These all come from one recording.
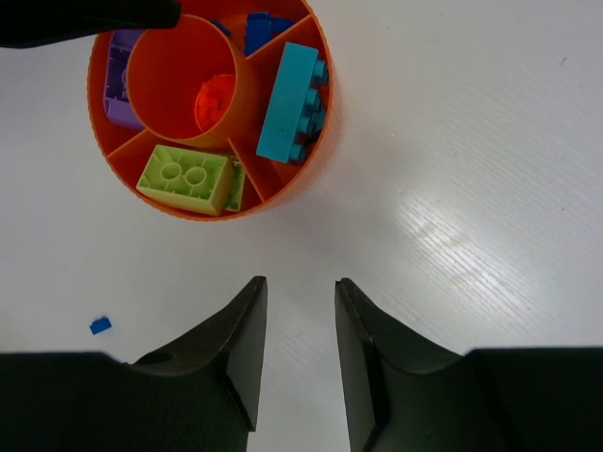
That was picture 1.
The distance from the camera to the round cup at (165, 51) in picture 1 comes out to 21.2cm.
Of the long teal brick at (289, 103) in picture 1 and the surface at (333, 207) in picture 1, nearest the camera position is the long teal brick at (289, 103) in picture 1.
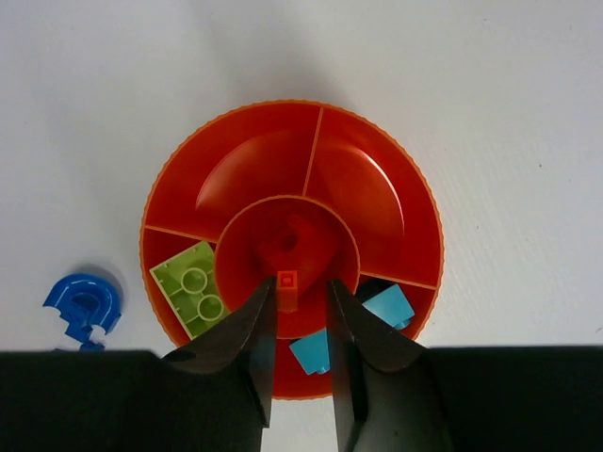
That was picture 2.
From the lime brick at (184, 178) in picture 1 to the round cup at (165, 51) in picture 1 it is 7.1cm.
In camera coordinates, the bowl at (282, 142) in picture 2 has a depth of 23.4cm.
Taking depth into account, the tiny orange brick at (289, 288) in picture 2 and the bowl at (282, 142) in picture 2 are 12.2cm apart.
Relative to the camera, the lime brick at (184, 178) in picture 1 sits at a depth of 22.4cm.
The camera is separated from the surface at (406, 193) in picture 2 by 19.7cm.
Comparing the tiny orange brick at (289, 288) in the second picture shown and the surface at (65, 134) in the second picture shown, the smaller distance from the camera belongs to the tiny orange brick at (289, 288) in the second picture shown.
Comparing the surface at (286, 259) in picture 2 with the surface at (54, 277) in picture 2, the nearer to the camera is the surface at (286, 259) in picture 2.
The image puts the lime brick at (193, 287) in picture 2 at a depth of 18.7cm.
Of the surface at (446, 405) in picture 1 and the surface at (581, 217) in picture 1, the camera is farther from the surface at (581, 217) in picture 1.
